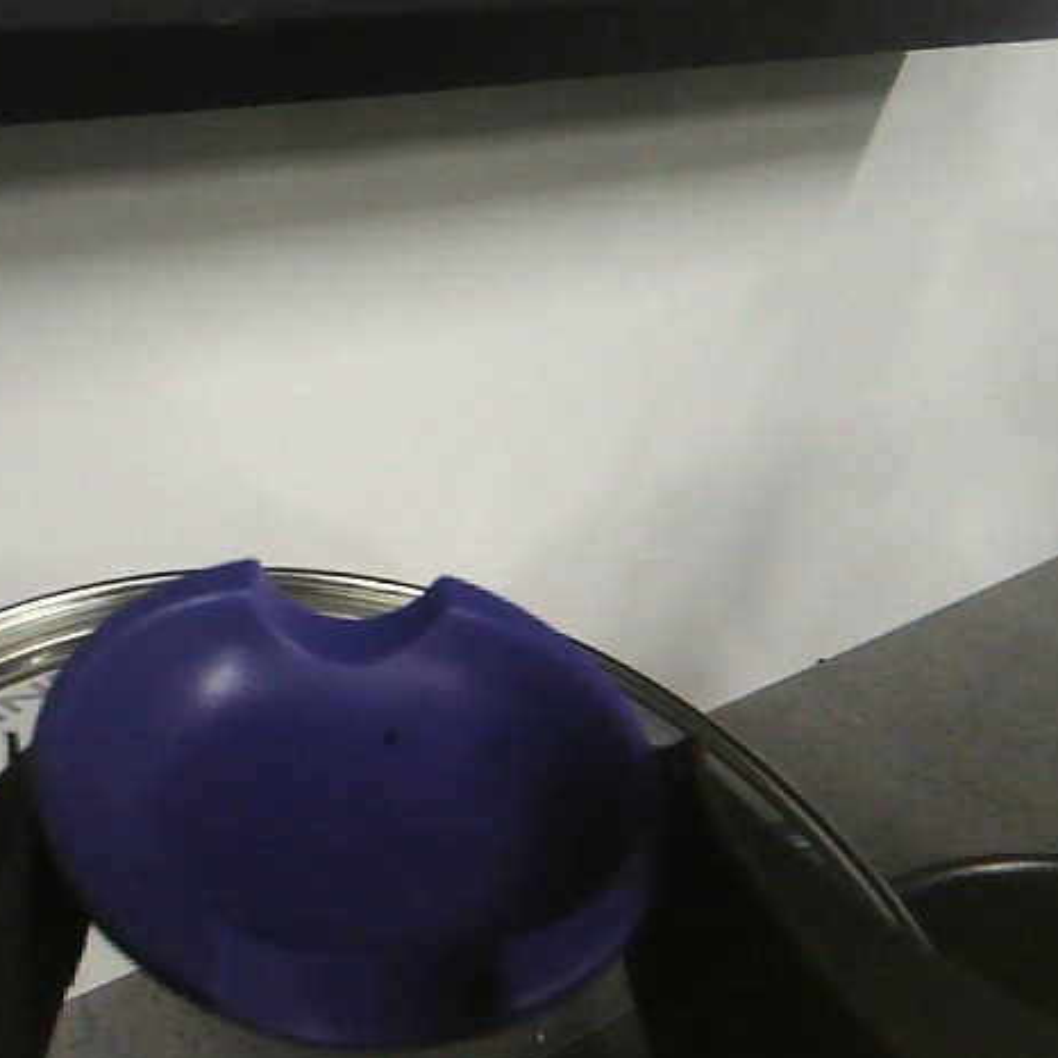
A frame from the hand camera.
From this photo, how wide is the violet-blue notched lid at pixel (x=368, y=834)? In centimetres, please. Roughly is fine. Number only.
6

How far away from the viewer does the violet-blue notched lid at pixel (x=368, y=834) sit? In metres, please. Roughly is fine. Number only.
0.11

